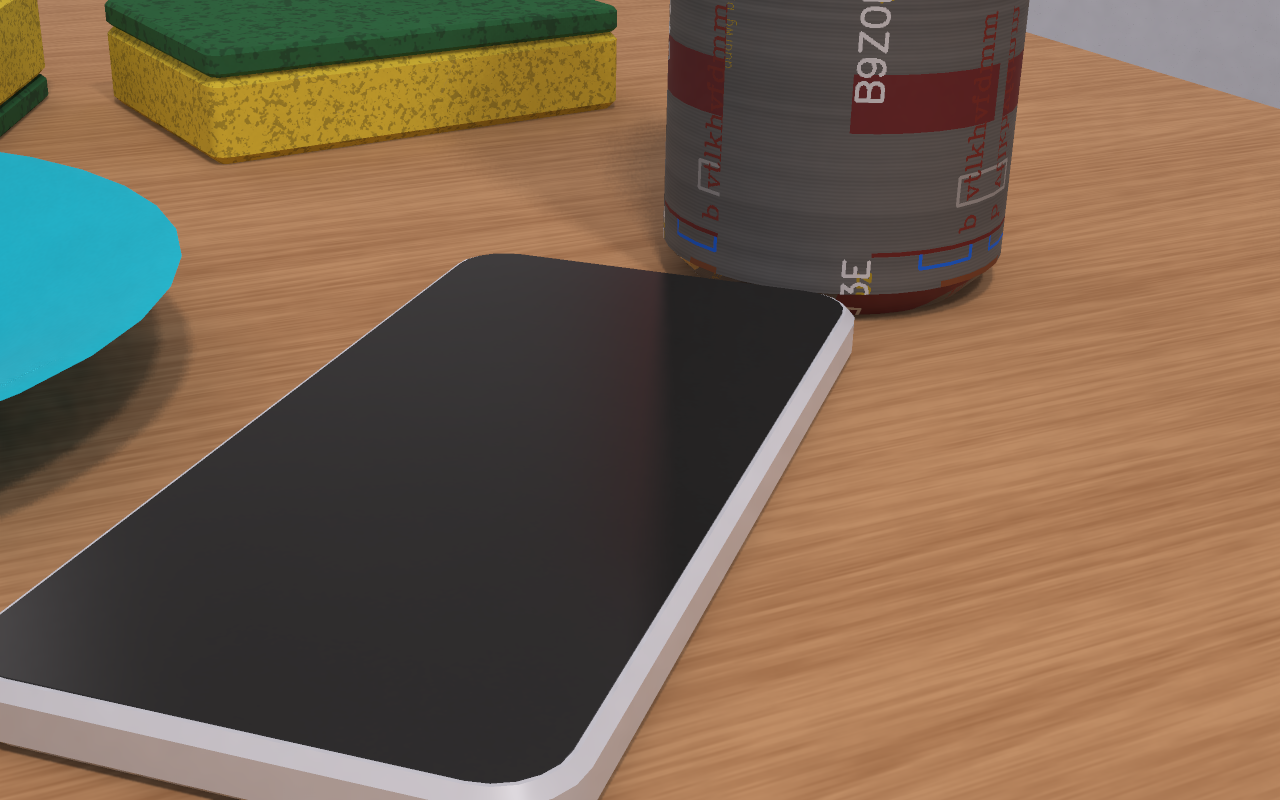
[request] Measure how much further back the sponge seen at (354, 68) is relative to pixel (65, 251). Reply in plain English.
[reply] The gap is 106mm.
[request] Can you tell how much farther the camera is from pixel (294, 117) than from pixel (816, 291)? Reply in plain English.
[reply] Approximately 89mm.
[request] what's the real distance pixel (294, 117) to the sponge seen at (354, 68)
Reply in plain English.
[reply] 18mm or so.
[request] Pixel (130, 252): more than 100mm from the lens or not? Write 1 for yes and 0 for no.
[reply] 1
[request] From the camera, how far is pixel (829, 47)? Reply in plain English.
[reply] The camera is 276mm from pixel (829, 47).
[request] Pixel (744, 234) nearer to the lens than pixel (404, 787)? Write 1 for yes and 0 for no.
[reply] 0
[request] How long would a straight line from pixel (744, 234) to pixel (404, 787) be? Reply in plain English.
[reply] Straight line: 153mm.
